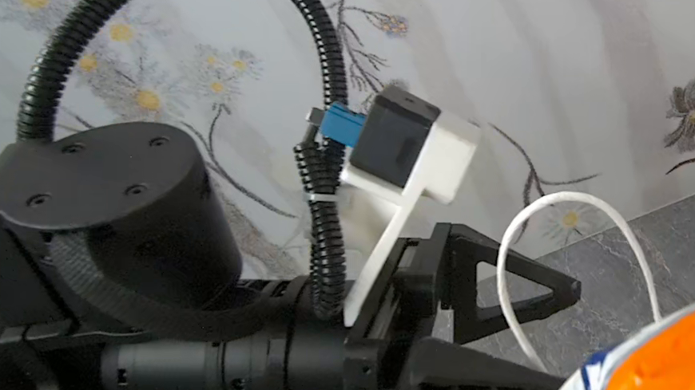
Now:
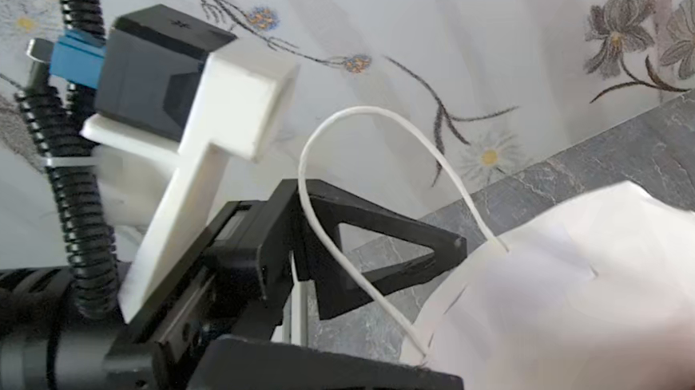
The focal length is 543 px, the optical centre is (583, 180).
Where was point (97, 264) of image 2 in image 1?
[337, 276]
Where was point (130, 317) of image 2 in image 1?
[351, 321]
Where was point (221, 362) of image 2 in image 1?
[430, 356]
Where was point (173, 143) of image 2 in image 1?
[398, 188]
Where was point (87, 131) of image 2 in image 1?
[344, 176]
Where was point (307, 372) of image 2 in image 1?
[489, 371]
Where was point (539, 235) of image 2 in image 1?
moved
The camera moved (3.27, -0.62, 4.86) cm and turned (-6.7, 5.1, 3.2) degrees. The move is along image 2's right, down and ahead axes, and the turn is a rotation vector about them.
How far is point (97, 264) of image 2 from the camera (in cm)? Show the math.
Same point in image 1: (337, 276)
Lens distortion: small
Corrected for the turn = (337, 276) rotated by (6.7, -5.1, -3.2) degrees = (285, 230)
Shift in x = 285 − 97 = 188 px
Pixels from centre = 285 − 583 = -298 px
Depth = (focal length × move right − pixels from centre × move ahead) ÷ shift = (543 × 3.27 − (-298) × 4.86) ÷ 188 = (1775.61 − (-1448.28)) ÷ 188 = 3223.89 ÷ 188 = 17.1 cm
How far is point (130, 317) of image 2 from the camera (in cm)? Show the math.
Same point in image 1: (351, 321)
Lens distortion: small, but non-square pixels can throw off triangulation
Estimated depth ≈ 17.6 cm
